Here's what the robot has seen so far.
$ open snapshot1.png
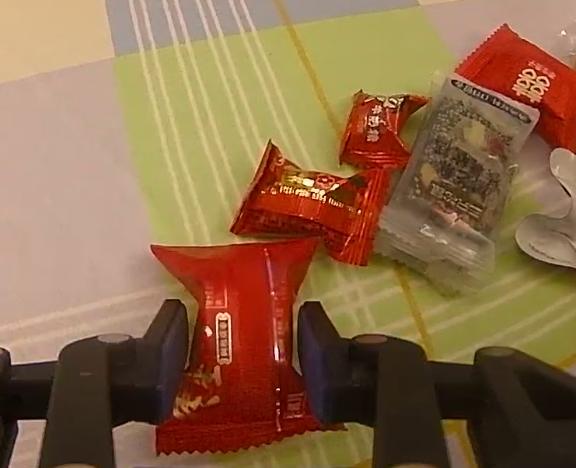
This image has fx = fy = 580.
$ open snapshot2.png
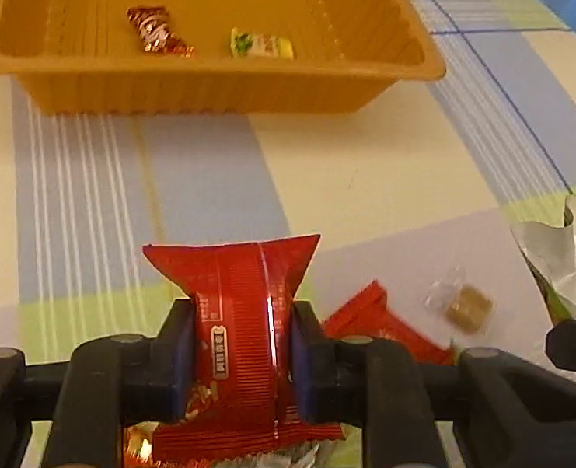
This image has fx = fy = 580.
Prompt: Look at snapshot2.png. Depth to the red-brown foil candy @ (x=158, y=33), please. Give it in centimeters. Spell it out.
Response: thirty-six centimetres

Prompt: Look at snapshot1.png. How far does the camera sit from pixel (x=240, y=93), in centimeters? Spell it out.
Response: twenty-two centimetres

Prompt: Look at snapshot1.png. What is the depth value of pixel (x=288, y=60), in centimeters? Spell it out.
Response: twenty-three centimetres

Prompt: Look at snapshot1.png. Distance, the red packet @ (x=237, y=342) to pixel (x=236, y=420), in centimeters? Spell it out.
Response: two centimetres

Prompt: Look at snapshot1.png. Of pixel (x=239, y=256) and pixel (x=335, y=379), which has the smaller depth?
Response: pixel (x=335, y=379)

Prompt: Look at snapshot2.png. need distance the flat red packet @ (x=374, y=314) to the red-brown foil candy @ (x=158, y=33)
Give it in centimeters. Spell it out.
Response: twenty-three centimetres

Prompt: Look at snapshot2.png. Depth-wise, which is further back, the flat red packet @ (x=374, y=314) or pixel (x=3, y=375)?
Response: the flat red packet @ (x=374, y=314)

